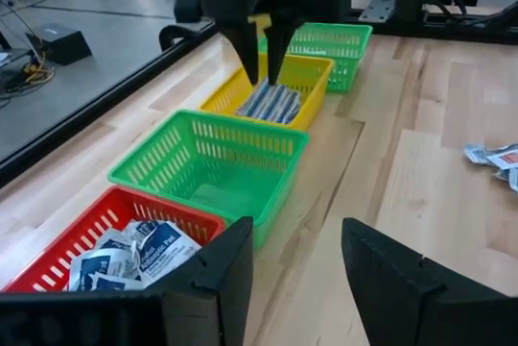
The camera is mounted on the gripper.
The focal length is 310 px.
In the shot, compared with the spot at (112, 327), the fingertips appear higher.
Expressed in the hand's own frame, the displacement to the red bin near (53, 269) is 16.9 centimeters left, 8.4 centimeters down and 8.9 centimeters forward.
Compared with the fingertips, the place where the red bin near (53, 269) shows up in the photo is lower.
